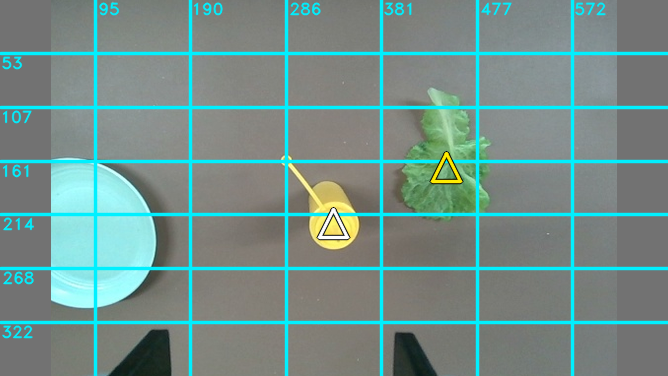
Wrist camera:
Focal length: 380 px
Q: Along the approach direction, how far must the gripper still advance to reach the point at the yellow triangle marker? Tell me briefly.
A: The point at the yellow triangle marker is 0.318 metres ahead.
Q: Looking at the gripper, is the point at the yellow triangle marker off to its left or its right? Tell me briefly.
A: Right, that's it.
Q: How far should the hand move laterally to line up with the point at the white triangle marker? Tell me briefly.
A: 0.034 metres right.
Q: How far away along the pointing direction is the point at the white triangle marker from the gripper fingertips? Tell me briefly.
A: 0.195 metres ahead.
